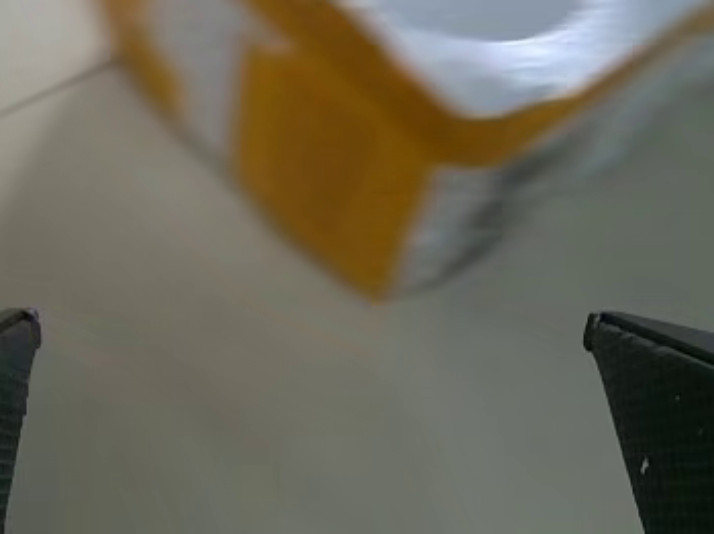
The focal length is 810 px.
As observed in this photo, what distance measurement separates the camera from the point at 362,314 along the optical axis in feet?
0.794

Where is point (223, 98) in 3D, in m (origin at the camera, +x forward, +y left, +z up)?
(0.233, 0.039, 0.049)

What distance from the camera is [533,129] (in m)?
0.181

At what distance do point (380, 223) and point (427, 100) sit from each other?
0.159 ft

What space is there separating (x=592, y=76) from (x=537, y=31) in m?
0.019

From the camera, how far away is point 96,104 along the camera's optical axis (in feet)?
0.889

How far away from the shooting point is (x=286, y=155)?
22.5 cm

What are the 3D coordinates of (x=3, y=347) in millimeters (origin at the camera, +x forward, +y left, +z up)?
(85, 39, -9)

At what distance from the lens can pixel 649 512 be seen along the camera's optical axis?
0.306 ft

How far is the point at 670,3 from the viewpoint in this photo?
193 mm

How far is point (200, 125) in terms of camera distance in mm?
256

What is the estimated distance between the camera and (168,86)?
0.850ft

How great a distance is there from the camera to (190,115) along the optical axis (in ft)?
0.844

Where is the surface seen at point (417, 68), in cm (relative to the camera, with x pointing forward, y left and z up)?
(16.8, -1.2, 4.1)

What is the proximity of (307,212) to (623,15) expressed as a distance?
96mm

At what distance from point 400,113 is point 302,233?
7.8 centimetres
